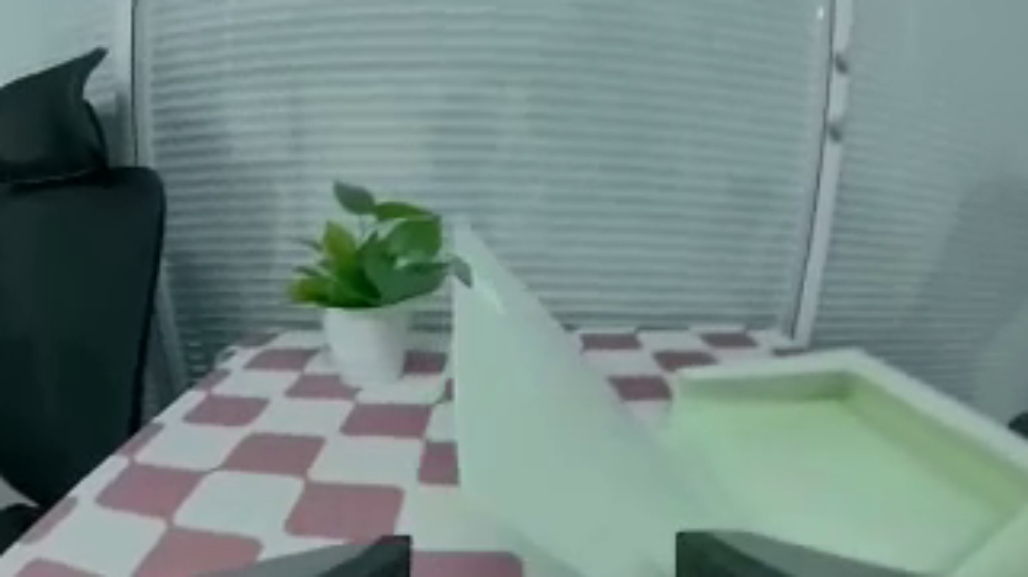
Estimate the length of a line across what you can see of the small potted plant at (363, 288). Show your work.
Physical span ~ 18.6 cm
Edge pixels: (333, 353), (404, 202)
Span in pixels = sqrt((404 - 333)**2 + (353 - 202)**2) = 167 px
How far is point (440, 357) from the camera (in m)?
0.613
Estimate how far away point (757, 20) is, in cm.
63.3
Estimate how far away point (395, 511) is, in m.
0.340
